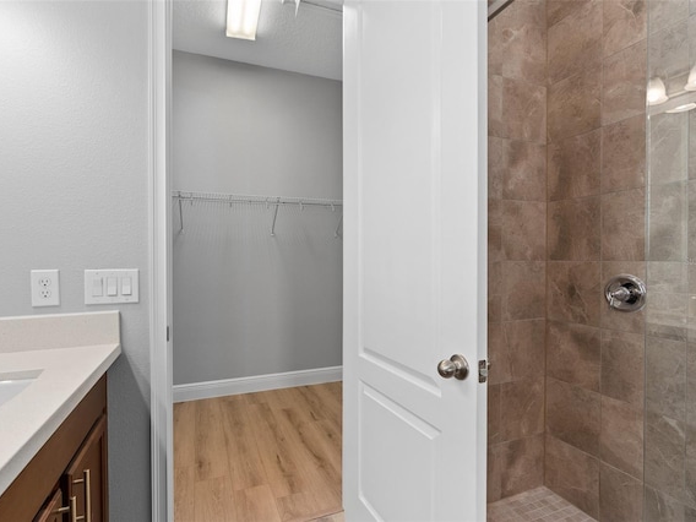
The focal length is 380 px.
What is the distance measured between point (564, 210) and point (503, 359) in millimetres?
739

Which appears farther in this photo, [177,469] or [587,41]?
[177,469]

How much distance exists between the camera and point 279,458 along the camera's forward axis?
215 cm

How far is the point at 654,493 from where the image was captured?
1.27m

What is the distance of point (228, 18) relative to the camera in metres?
2.50

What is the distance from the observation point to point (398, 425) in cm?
121

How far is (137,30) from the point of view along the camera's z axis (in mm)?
1303

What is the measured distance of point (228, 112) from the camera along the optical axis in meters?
3.03

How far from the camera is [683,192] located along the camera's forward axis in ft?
3.74

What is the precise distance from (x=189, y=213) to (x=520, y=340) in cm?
243

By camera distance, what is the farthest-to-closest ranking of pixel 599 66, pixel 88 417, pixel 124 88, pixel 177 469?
pixel 177 469 > pixel 599 66 > pixel 124 88 > pixel 88 417

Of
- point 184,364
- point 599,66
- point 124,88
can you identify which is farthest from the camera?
point 184,364

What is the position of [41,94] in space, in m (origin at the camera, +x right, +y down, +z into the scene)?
(-0.99, -0.54, 1.20)

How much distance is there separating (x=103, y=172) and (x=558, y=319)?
6.50ft

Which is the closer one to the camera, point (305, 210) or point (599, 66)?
point (599, 66)

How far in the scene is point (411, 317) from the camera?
3.73 ft

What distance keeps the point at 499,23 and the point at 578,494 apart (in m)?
2.14

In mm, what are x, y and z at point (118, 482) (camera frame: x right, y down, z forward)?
(-803, 772, 1303)

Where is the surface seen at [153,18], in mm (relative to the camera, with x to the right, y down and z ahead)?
(-678, -844, 1306)

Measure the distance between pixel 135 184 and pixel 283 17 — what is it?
6.00 ft

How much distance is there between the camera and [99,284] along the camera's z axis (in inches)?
49.9

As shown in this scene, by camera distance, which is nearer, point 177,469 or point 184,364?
point 177,469

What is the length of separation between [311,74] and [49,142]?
2.50 meters
